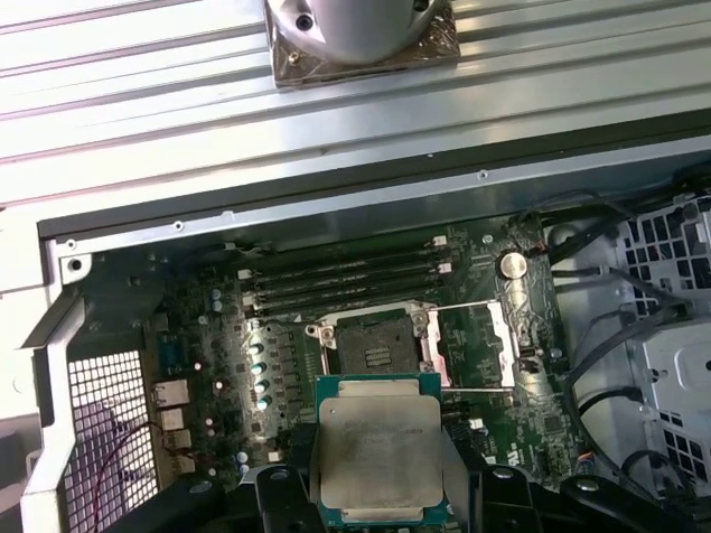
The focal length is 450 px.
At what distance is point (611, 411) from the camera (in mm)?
344

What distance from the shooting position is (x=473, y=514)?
0.11 m

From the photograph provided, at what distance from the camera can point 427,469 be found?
15.3 centimetres

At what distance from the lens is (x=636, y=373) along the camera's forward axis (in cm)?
34.6

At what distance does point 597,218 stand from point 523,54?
0.507 ft

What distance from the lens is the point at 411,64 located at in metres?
0.37

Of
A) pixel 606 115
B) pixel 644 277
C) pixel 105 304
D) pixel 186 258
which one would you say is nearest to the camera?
pixel 105 304

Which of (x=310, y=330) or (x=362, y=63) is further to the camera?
(x=362, y=63)

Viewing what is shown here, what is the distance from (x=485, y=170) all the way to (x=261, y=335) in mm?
215

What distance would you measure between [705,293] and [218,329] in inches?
13.03

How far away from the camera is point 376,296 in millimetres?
341

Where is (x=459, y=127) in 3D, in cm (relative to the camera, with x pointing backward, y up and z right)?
(-37.4, 11.7, 8.7)

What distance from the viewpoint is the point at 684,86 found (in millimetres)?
365

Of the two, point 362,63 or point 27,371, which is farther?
point 362,63

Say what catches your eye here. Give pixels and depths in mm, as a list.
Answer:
- cpu cover (483, 348): 337 mm
- perforated case wall (105, 429): 253 mm

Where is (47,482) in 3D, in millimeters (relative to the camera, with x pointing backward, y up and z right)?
(-192, -95, -136)

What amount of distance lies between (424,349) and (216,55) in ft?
1.01

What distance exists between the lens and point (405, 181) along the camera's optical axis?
19.8 cm
